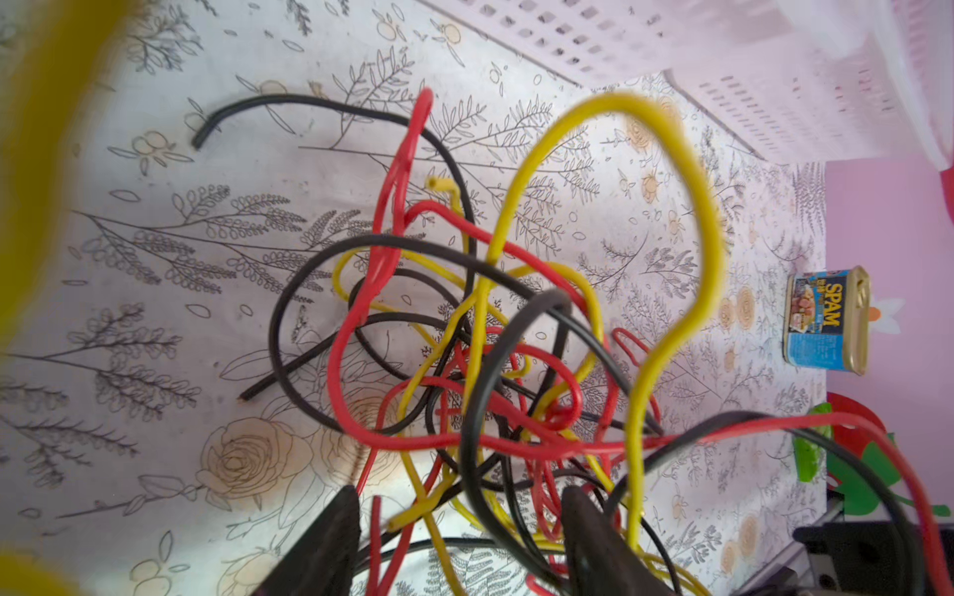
Input: How distant is the Spam tin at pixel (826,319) from the gripper fingertips, in inches? Tell me briefly.
Output: That's about 17.4 in.
